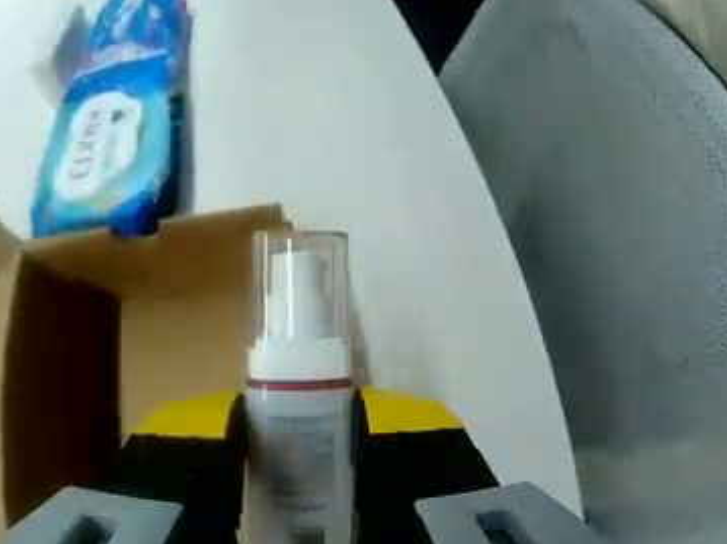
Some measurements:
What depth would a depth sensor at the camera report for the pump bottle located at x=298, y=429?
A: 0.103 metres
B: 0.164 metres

A

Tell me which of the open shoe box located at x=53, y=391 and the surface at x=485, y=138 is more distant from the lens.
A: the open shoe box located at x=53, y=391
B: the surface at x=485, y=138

B

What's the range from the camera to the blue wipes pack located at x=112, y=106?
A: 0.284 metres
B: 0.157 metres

A

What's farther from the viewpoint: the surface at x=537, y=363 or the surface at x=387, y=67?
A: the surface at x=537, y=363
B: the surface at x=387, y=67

B

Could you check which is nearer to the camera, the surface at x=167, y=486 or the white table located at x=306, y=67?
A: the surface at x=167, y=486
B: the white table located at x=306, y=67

A

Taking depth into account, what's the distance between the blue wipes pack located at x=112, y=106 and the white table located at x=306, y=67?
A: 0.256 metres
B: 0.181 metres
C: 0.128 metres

B

